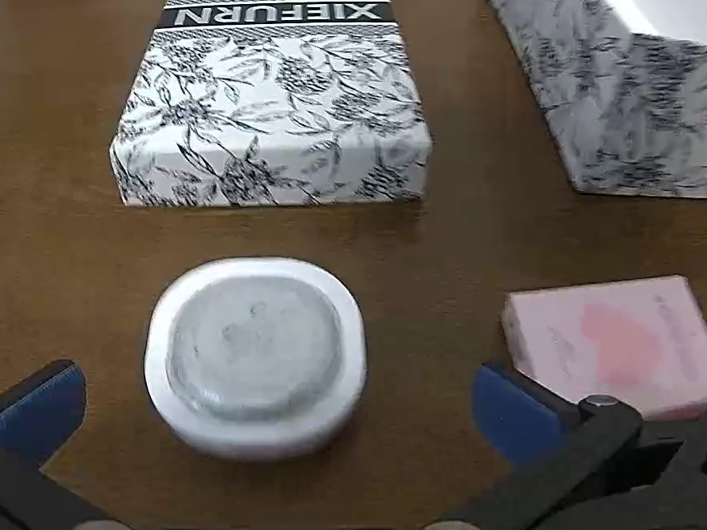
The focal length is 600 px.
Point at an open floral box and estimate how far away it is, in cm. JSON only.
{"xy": [639, 50], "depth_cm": 22.5}
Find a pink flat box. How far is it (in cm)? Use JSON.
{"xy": [619, 351], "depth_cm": 20.7}
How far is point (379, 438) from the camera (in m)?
0.212
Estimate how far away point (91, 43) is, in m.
0.440
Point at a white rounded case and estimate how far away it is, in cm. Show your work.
Position in the image: (254, 359)
Opposite edges: (144, 358), (367, 358)
Size in pixels = 367 - 144 = 223 px
Real size ≈ 8.1 cm
Depth = focal length * real size / size in pixels = 600 * 8.1 / 223 = 21.8 cm
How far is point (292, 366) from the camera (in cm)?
20.3
